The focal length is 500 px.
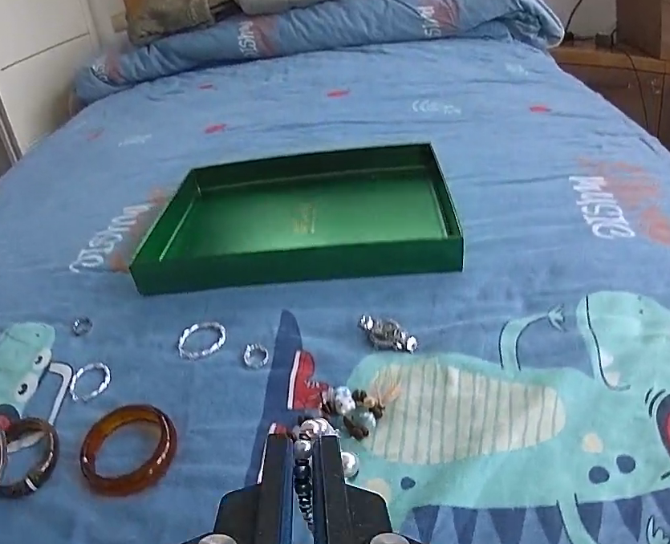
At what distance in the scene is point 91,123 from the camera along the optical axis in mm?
1151

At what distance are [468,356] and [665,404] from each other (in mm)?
149

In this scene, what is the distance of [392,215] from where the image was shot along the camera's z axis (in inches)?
19.86

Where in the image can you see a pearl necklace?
(306, 454)

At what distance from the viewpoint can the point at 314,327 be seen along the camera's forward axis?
0.380 meters

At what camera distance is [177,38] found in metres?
1.405

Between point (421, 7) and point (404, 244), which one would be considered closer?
point (404, 244)

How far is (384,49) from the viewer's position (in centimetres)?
128.4

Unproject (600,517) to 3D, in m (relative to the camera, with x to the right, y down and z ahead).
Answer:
(0.154, 0.134, 0.226)

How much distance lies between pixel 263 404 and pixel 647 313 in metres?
0.307

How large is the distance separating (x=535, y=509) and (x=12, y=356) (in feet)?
1.548

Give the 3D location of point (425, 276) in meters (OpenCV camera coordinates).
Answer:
(0.077, 0.003, 0.416)

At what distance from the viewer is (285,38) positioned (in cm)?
136.2

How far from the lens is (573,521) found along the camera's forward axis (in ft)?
0.750

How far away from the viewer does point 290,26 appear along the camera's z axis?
135.4cm

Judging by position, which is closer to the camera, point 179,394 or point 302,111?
point 179,394

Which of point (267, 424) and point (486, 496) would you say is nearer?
point (486, 496)

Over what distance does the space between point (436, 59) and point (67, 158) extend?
2.920 feet
